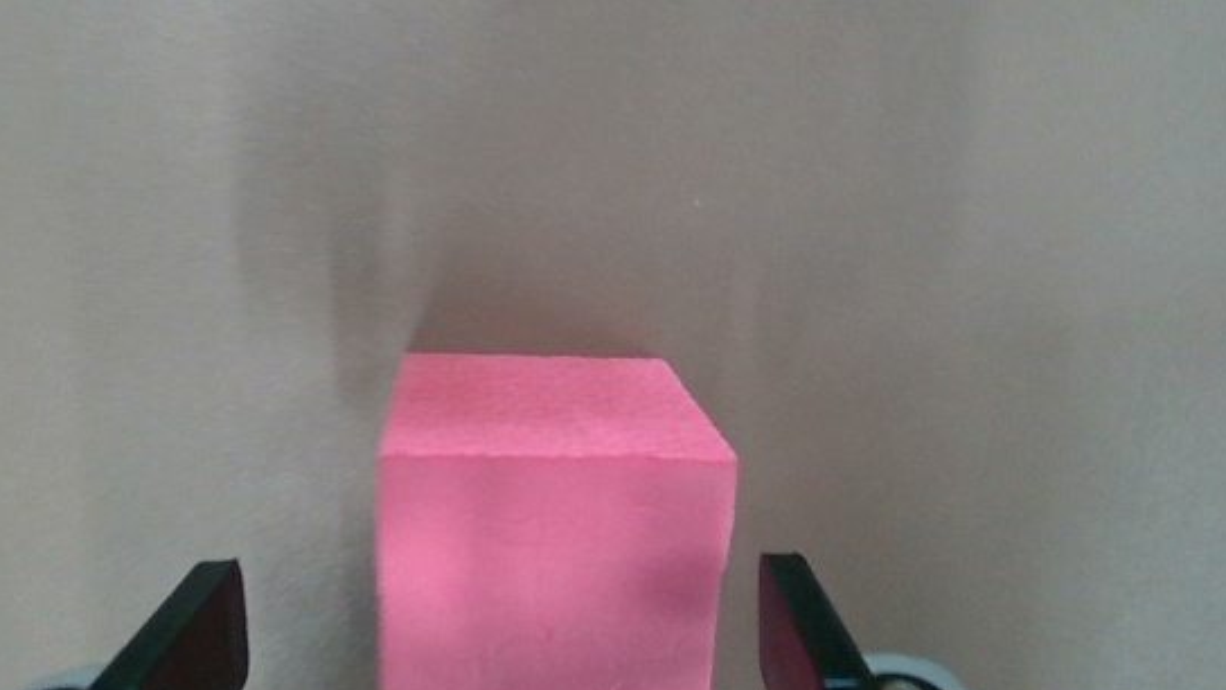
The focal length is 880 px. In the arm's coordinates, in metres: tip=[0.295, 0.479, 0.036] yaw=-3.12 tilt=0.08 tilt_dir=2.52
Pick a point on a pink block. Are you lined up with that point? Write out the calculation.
Pink block: pixel (557, 492)
Going straight down, the gripper lands at: (502, 571)
Offset right in the image ≈ 0.010 m
Offset up in the image ≈ 0.026 m
Image right, in the arm's axes = (cos(yaw), sin(yaw)) = (cos(-3.12), sin(-3.12)) = (-1.000, -0.022)
Image up, in the arm's axes = (-sin(yaw), cos(yaw)) = (0.022, -1.000)
Move = offset right × image right + offset up × image up = 0.010 × (-1.000, -0.022) + 0.026 × (0.022, -1.000) = (-0.009, -0.026) m
Target = tip + move = (0.295, 0.479) + (-0.009, -0.026) = (0.286, 0.453) m
Distance to move = √((-0.009)² + (-0.026)²) = 0.028 m
Lined up (within 0.02 m)? 0.028 ≥ 0.02, so no
